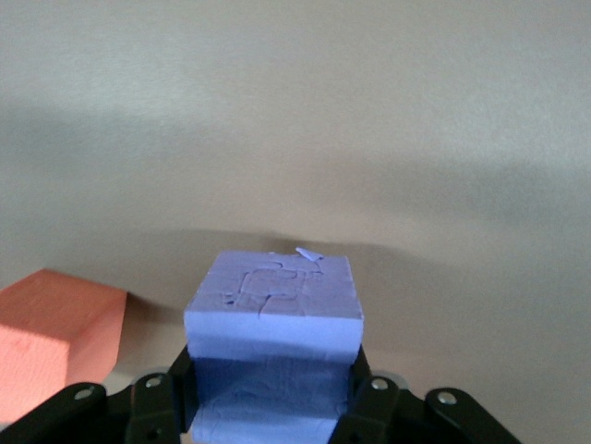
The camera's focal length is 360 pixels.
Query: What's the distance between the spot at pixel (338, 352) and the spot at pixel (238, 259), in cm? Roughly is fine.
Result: 6 cm
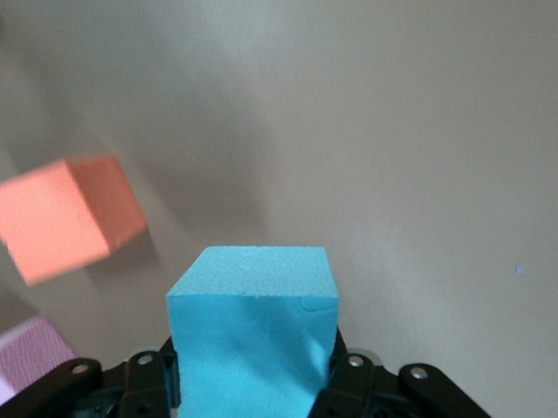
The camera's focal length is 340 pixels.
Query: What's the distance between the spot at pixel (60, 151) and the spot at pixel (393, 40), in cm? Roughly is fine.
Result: 26 cm
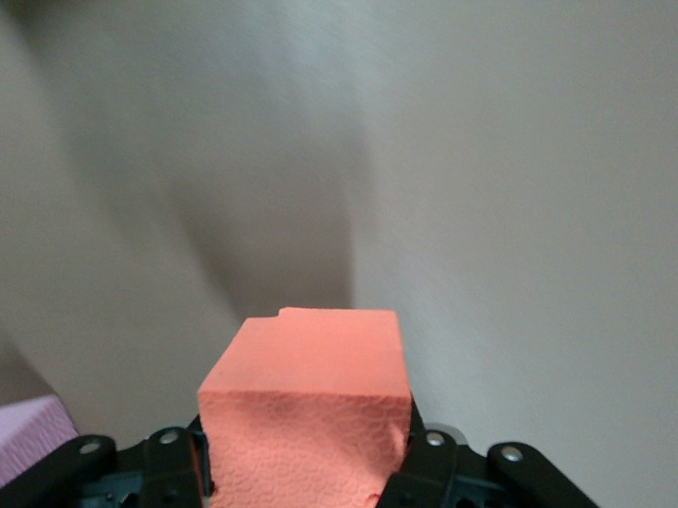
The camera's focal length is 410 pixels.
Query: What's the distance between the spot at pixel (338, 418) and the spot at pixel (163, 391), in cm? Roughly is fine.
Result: 16 cm
